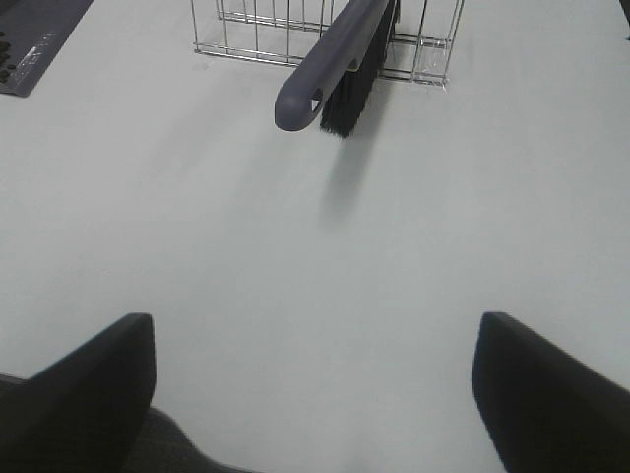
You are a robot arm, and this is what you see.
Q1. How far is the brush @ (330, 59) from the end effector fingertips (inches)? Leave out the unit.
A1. 11.4

